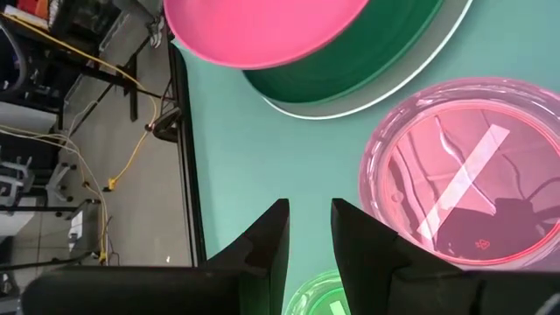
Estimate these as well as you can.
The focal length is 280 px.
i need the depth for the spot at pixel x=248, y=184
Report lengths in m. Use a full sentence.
Seen from the camera, the spot at pixel x=248, y=184 lies at a depth of 0.361 metres.
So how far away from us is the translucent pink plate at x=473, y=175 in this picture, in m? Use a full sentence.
Along the camera's viewing axis, the translucent pink plate at x=473, y=175 is 0.212 metres out.
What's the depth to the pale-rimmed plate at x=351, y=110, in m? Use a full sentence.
The camera is separated from the pale-rimmed plate at x=351, y=110 by 0.269 metres.
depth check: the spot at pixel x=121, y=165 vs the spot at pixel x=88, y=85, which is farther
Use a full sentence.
Of the spot at pixel x=121, y=165 and the spot at pixel x=88, y=85, the camera is farther from the spot at pixel x=88, y=85.
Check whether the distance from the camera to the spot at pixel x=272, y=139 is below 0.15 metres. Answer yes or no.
no
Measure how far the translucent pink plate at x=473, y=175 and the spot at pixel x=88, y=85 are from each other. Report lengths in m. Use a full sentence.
Measured in 3D, the distance from the translucent pink plate at x=473, y=175 to the spot at pixel x=88, y=85 is 4.410 metres.
